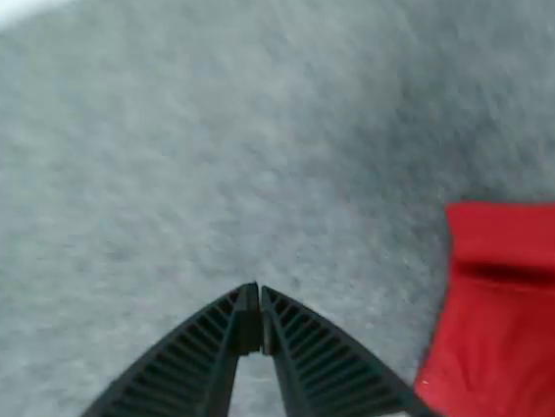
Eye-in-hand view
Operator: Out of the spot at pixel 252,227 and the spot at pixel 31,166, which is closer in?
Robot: Looks like the spot at pixel 252,227.
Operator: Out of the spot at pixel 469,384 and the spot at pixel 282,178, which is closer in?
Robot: Looks like the spot at pixel 469,384.
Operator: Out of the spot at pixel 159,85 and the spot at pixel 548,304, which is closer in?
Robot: Looks like the spot at pixel 548,304.
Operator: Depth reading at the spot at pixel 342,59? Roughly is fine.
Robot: About 26 cm from the camera.
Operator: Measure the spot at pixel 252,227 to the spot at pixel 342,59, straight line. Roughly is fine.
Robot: Somewhere around 11 cm.
